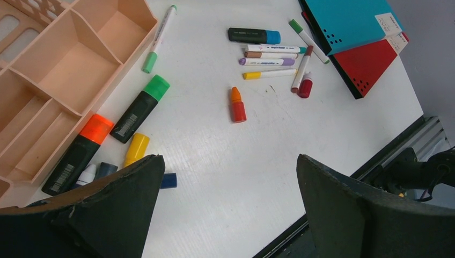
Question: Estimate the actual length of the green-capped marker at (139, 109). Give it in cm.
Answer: 10.3 cm

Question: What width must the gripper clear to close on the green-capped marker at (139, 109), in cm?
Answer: 2.6 cm

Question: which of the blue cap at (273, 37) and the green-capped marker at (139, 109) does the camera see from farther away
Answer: The blue cap

